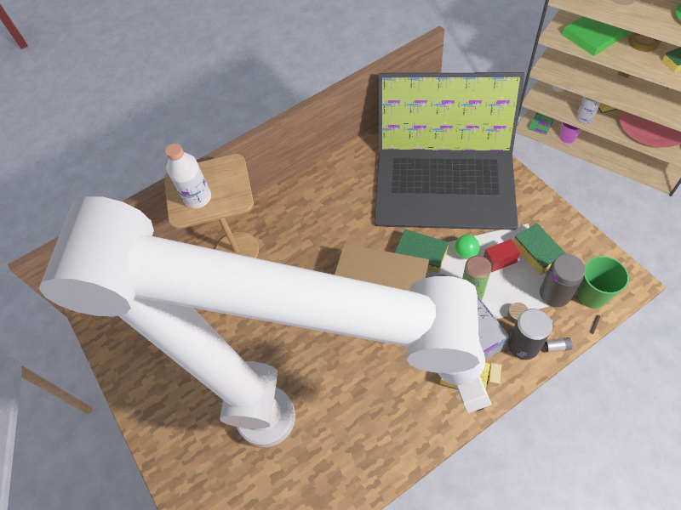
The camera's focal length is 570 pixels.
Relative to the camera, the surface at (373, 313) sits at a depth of 68 cm.
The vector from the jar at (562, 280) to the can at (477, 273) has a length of 17 cm.
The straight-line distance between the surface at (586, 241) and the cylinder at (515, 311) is 27 cm.
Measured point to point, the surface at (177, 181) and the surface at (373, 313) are 57 cm apart.
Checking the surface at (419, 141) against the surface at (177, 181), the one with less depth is the surface at (177, 181).
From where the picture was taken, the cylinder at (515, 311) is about 123 cm away.
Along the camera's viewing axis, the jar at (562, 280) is 115 cm out.
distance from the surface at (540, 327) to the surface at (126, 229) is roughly 81 cm
